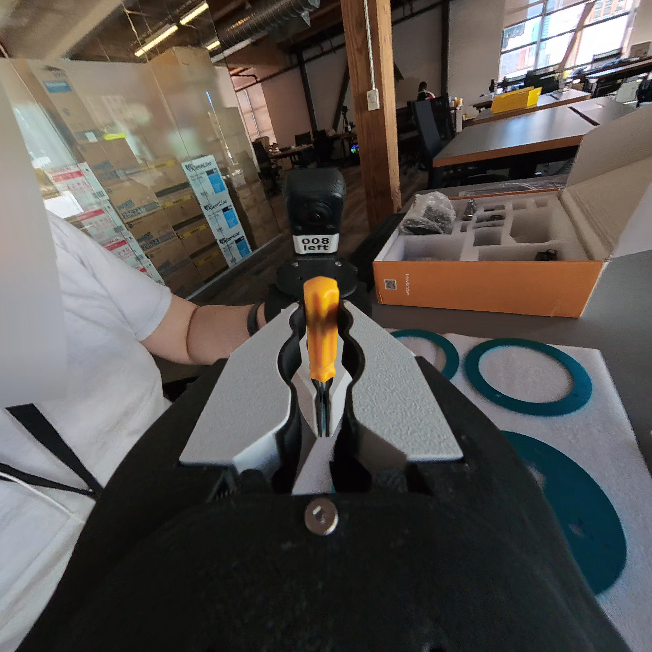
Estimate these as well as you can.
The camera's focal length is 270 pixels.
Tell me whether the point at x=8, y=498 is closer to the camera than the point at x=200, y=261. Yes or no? Yes
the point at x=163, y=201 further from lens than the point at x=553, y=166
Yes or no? Yes
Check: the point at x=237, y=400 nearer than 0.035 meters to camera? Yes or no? No
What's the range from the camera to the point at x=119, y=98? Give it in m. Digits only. 2.0
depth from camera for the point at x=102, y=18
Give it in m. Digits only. 2.0
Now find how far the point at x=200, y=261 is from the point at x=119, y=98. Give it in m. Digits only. 1.3
